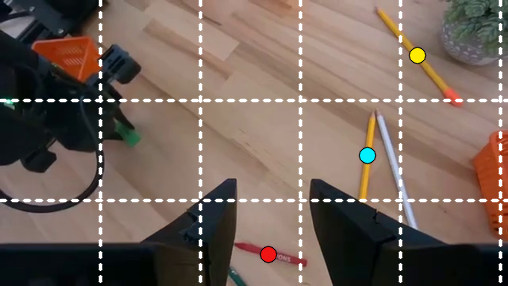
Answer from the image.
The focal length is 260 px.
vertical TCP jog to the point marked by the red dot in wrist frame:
17 cm down
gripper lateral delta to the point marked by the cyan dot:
13 cm right
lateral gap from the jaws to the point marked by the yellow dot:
21 cm right
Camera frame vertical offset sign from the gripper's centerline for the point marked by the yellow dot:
up
